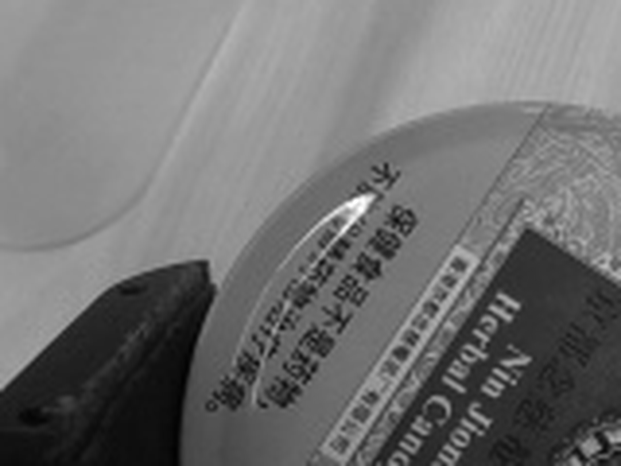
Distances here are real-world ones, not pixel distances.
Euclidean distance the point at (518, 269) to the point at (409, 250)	1 cm
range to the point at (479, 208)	8 cm
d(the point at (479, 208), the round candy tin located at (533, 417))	2 cm
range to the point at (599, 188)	8 cm
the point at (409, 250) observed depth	8 cm
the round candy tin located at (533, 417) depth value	7 cm
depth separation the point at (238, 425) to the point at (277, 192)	12 cm
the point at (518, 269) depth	8 cm
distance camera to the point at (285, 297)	8 cm
